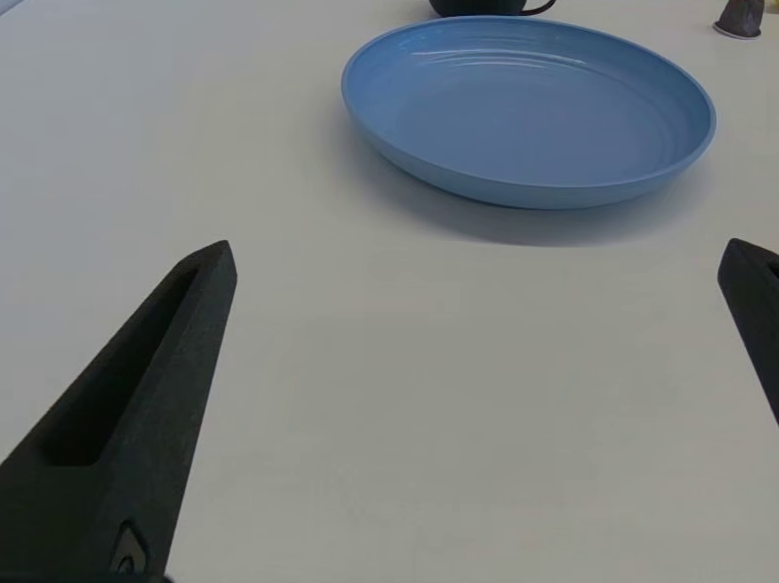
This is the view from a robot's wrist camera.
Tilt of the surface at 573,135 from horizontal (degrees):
2
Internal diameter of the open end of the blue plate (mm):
191
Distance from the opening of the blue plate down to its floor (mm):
25
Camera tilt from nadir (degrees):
47
